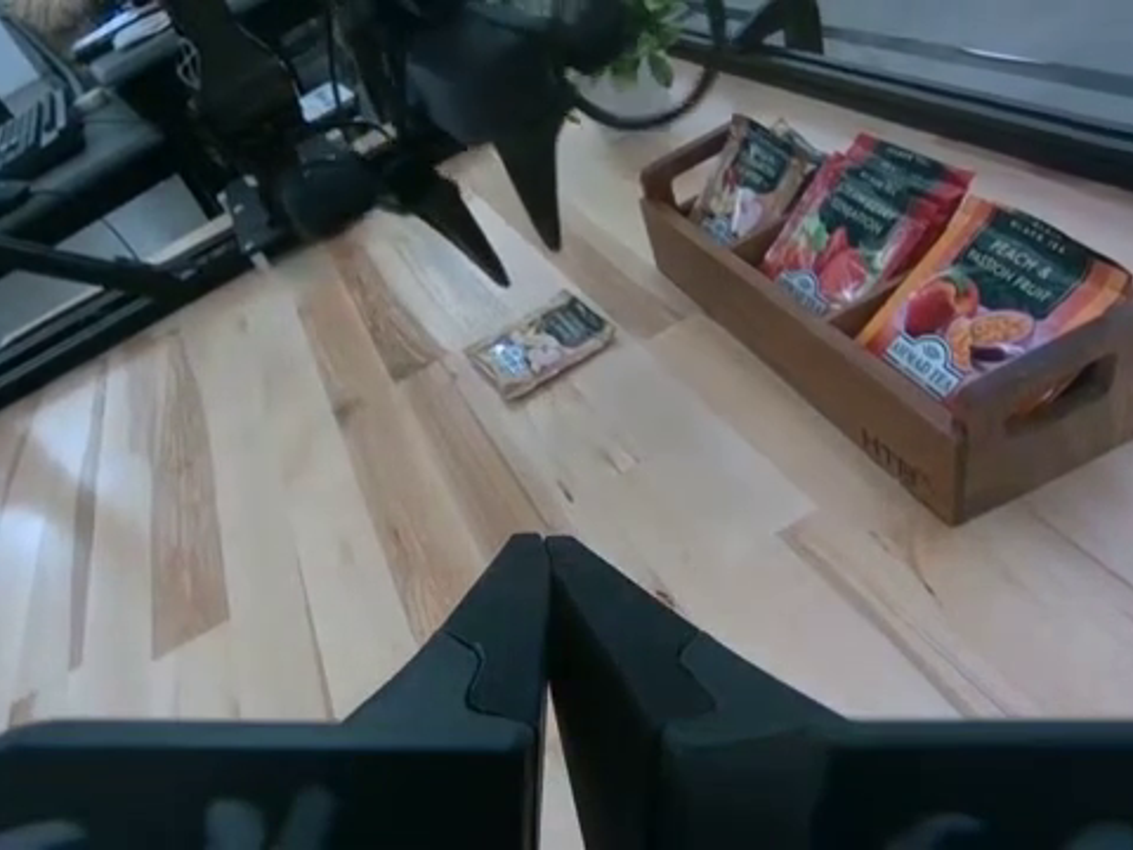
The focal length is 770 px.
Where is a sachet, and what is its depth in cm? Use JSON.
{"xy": [541, 343], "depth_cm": 46.0}
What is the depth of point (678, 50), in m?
0.676
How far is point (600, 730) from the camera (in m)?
0.076
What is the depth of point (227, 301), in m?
0.681
